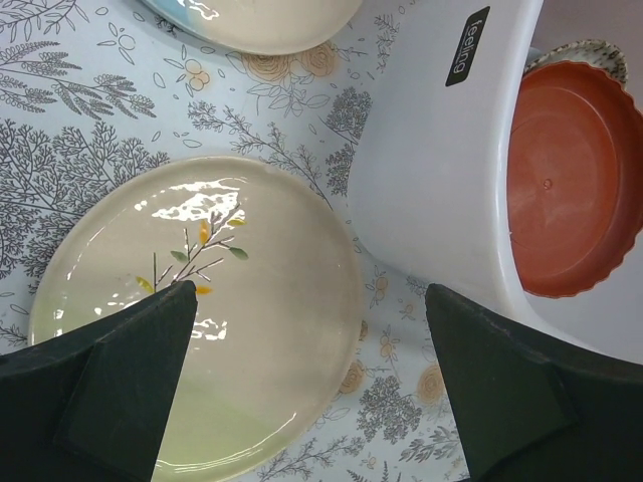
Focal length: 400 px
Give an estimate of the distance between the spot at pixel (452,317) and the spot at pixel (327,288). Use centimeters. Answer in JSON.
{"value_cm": 17.6}
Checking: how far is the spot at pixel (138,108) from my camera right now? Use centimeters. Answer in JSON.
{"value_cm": 22.1}
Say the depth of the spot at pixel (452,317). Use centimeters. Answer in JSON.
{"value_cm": 12.3}
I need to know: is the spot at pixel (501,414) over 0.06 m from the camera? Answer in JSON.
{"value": true}
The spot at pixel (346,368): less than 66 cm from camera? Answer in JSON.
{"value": true}
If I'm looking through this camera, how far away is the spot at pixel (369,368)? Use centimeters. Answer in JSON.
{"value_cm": 33.4}
